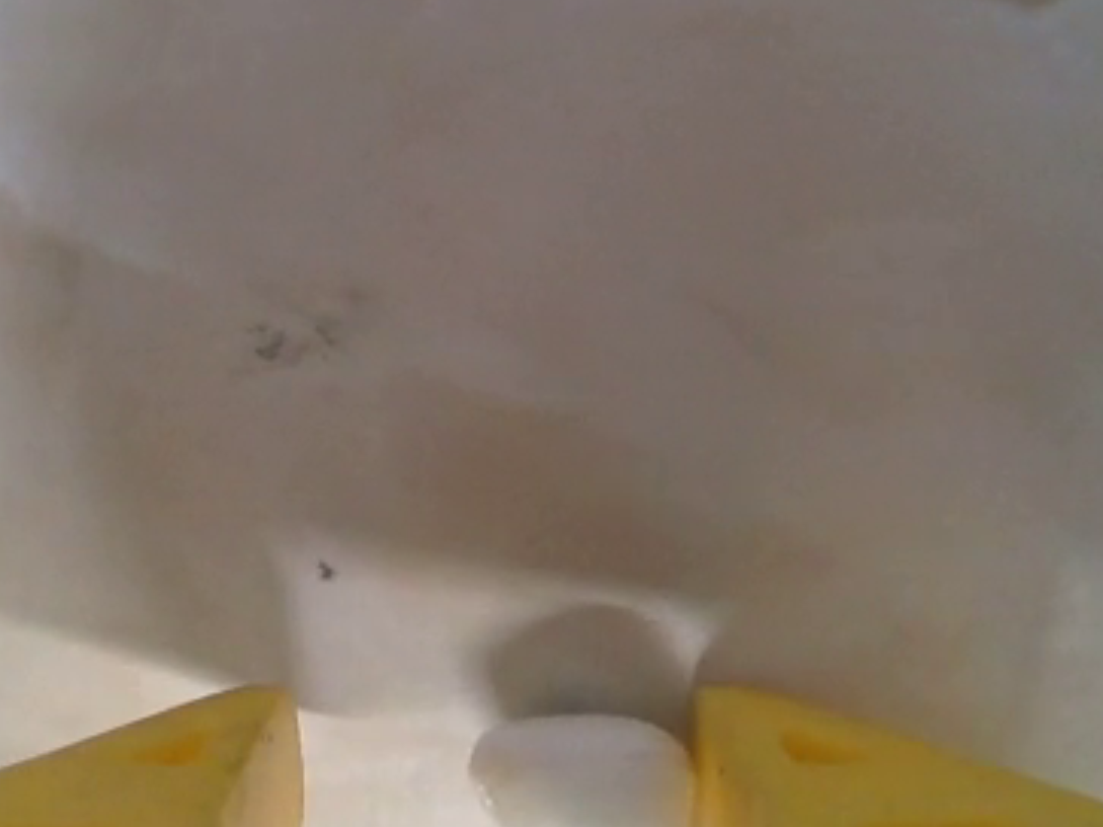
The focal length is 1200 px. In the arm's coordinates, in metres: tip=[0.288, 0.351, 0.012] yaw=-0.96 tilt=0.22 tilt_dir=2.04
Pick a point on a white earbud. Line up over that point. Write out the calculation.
White earbud: at (594, 804)
Where the gripper would land: (494, 744)
Gap right in the image ≈ 0.008 m
Gap up in the image ≈ -0.002 m
Image right, in the arm's axes = (cos(yaw), sin(yaw)) = (cos(-0.96), sin(-0.96)) = (0.574, -0.819)
Image up, in the arm's axes = (-sin(yaw), cos(yaw)) = (0.819, 0.574)
Move = gap right * image right + gap up * image up = 0.008 * (0.574, -0.819) + (-0.002) * (0.819, 0.574) = (0.003, -0.008) m
New position = tip + move = (0.288, 0.351) + (0.003, -0.008) = (0.291, 0.343) m
Length of the move = sqrt(0.003^2 + (-0.008)^2) = 0.009 m
Lined up to begin with (within 0.02 m)? 0.009 < 0.02, so yes
